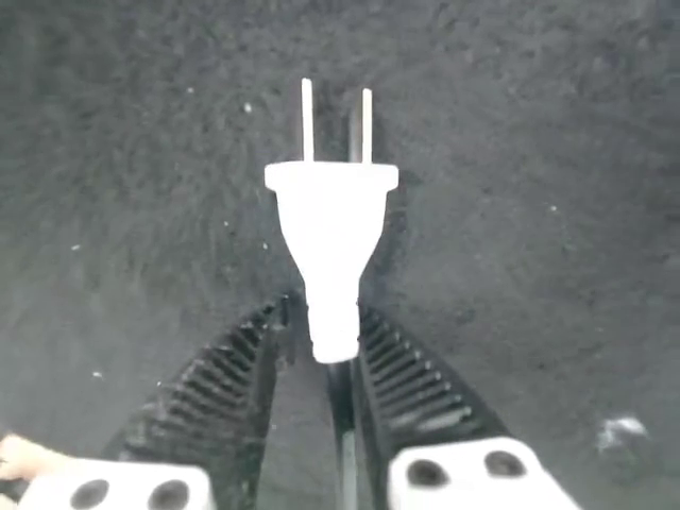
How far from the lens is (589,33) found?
0.09m

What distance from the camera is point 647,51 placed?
0.09 metres

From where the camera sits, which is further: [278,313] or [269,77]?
[278,313]

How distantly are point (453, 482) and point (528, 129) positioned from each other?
67mm

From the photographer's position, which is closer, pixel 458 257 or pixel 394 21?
pixel 394 21

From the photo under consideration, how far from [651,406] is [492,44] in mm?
107

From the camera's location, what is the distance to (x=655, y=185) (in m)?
0.10

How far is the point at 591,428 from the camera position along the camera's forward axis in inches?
5.38

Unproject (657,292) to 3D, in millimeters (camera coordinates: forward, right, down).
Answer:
(114, 76, 11)

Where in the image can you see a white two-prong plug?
(332, 228)

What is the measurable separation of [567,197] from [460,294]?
0.03 m

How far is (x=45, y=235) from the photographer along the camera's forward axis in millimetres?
115

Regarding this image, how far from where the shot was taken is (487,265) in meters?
0.11

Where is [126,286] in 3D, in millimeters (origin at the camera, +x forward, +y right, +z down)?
(121, -52, 10)

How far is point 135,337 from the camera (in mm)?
129

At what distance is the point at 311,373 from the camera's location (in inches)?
5.21

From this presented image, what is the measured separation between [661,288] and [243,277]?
99 millimetres
